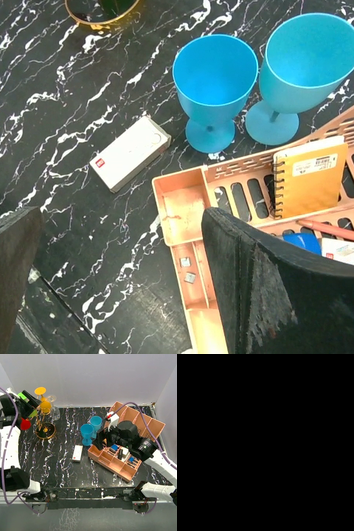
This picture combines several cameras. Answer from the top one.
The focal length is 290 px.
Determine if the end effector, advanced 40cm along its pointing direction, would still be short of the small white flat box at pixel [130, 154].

no

